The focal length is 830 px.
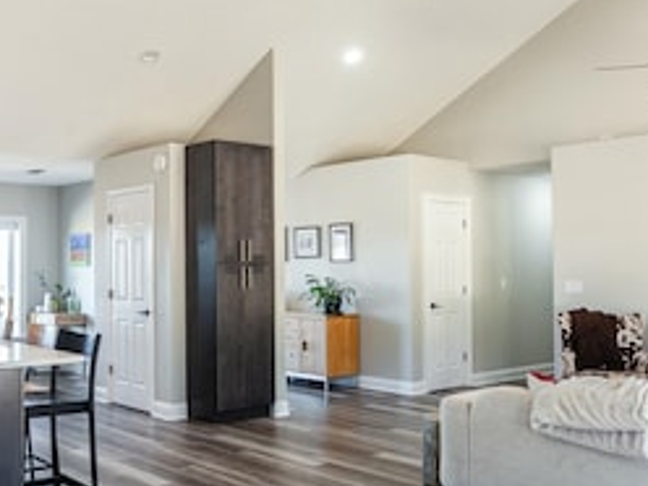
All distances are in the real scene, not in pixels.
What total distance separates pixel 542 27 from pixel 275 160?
3091 millimetres

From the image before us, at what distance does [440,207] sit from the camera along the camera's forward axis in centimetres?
865

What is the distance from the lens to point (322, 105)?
8.03 meters

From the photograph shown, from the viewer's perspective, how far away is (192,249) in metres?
7.06

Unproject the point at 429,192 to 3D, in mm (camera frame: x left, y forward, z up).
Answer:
(-1052, 8544, 514)

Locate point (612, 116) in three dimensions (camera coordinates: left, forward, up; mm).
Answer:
(-2611, 7812, 1154)

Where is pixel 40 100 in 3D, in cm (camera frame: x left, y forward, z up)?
(232, 665, 116)

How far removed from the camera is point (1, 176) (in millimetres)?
9472

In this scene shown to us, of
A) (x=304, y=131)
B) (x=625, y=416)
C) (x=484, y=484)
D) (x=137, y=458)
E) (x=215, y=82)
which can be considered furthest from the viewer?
(x=304, y=131)

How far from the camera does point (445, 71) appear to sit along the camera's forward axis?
8.42 m

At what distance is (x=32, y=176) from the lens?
31.1ft

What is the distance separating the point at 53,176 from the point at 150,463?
5.06 meters

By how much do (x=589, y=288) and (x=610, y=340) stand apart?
0.68 m

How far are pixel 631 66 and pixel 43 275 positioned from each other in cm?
713

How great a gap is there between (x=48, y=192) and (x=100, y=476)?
614cm

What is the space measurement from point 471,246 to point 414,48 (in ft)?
7.66

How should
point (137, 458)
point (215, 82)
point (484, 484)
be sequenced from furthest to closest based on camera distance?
point (215, 82) > point (137, 458) > point (484, 484)

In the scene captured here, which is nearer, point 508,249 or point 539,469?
point 539,469

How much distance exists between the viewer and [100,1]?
5699 mm

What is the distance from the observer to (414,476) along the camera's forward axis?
5.16m

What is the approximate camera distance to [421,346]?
8.37m

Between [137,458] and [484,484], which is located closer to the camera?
[484,484]

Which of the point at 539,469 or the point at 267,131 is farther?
the point at 267,131
